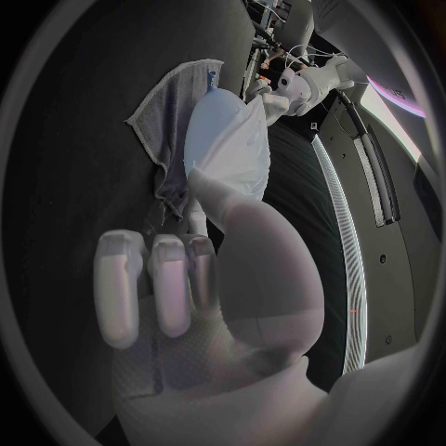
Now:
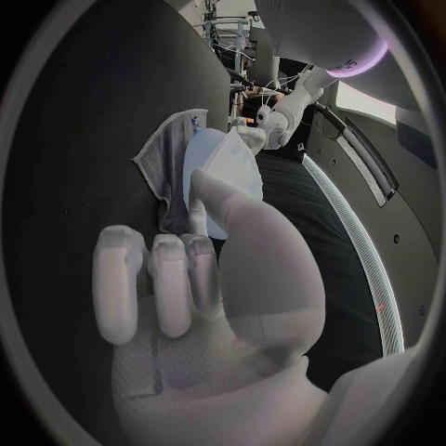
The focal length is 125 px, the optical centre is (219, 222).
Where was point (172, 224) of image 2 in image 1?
[169, 191]
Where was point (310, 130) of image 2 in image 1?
[327, 115]
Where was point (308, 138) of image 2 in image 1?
[322, 121]
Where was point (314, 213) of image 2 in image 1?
[312, 197]
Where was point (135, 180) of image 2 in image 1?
[128, 145]
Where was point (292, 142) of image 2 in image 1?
[307, 117]
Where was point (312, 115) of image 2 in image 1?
[333, 101]
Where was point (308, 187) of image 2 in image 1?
[312, 169]
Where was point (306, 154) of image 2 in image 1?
[317, 135]
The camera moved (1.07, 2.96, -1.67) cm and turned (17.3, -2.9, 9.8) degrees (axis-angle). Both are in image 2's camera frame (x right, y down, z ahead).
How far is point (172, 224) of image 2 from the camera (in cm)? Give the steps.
Match in image 1: (169, 191)
Lens distortion: too large to triangulate
Depth ~ 22.5 cm
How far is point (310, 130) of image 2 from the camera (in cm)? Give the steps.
Match in image 1: (327, 115)
Lens distortion: too large to triangulate
Depth ~ 184.8 cm
